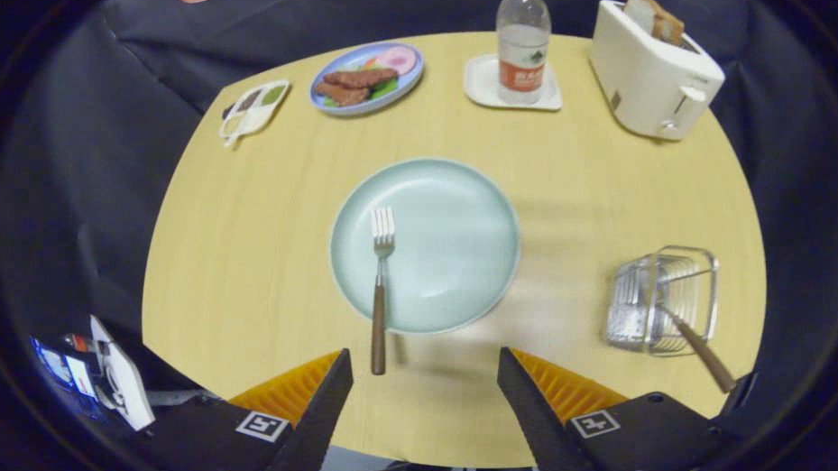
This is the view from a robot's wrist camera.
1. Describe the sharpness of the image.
Somewhat soft and slightly blurry.
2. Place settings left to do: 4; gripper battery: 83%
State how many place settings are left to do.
4 place settings
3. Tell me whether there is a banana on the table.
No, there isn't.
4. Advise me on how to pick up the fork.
Grip it by its brown handle and lift it gently so the metal end doesn't scrape what's beneath it.
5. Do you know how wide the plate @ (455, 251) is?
20.5 cm wide.
